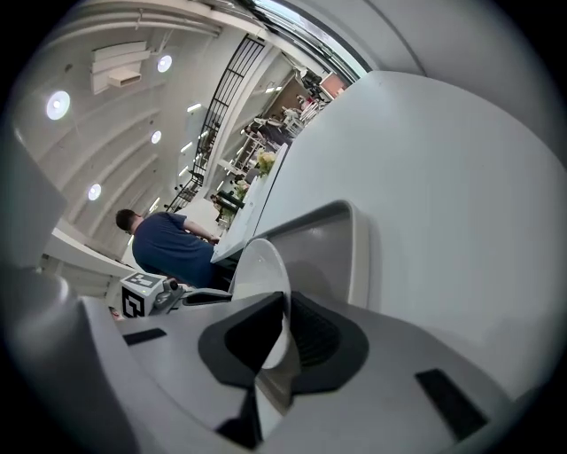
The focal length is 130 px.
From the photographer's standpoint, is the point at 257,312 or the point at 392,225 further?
the point at 392,225

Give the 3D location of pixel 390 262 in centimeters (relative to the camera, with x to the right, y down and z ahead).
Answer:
(10.3, 3.6, 11.1)

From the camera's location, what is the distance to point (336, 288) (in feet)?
0.43

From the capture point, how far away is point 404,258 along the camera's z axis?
10.0 cm

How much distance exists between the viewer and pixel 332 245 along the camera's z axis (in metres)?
0.17

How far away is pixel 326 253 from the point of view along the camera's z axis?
0.17 meters

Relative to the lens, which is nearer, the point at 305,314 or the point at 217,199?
the point at 305,314

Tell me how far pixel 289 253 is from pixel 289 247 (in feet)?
0.04

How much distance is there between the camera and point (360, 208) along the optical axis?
0.17 metres

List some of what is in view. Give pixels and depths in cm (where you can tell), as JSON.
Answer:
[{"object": "tray", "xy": [331, 244], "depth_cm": 16.7}, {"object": "plate", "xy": [263, 267]}]

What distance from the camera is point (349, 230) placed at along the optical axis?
15.3cm

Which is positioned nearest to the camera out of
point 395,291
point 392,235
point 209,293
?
point 395,291

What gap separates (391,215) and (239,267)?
21.8cm

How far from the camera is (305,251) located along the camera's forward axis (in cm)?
20.3

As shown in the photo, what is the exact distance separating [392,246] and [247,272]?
0.19 m

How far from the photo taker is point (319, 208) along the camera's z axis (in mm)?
189

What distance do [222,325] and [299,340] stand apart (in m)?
0.06

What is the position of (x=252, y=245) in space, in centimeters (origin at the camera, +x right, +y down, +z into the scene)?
(-4.4, 2.6, 17.3)
